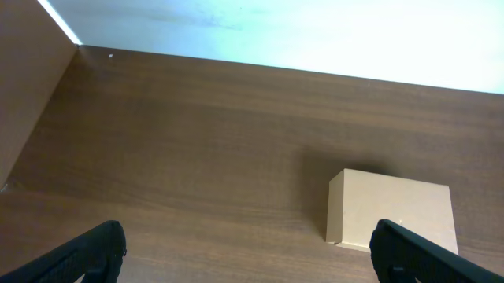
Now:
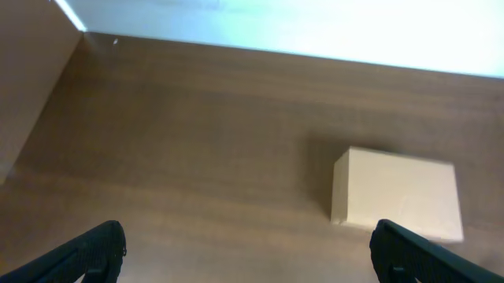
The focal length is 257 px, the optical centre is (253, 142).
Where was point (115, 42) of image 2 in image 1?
[110, 55]
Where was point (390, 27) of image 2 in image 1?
[384, 45]
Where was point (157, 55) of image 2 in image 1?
[153, 69]
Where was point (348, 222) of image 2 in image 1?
[343, 242]
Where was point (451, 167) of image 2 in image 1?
[447, 188]
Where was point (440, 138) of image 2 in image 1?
[435, 155]
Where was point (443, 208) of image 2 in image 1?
[438, 230]
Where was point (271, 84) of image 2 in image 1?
[266, 100]
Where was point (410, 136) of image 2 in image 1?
[405, 153]
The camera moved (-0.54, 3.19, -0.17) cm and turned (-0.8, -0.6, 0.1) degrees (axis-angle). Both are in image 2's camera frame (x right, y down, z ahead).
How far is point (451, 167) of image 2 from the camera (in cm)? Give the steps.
Match in image 1: (447, 188)
Lens distortion: small
Corrected for the turn = (447, 188) rotated by (0.8, 0.6, -0.1) degrees = (451, 184)
Shift in y = 184 - 167 = 17 px
Pixels from centre = 184 - 142 = 42 px
Depth = (focal length * move down - pixels from centre * move ahead) / shift = (257 * 3.19 - 42 * (-0.17)) / 17 = (819.83 - (-7.14)) / 17 = 826.97 / 17 = 48.6 cm
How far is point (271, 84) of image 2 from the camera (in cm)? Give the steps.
Match in image 1: (266, 100)
Lens distortion: small
Corrected for the turn = (266, 100) rotated by (0.8, 0.6, -0.1) degrees = (269, 96)
Shift in y = 96 - 84 = 12 px
Pixels from centre = 96 - 142 = -46 px
Depth = (focal length * move down - pixels from centre * move ahead) / shift = (257 * 3.19 - (-46) * (-0.17)) / 12 = (819.83 - 7.82) / 12 = 812.01 / 12 = 67.7 cm
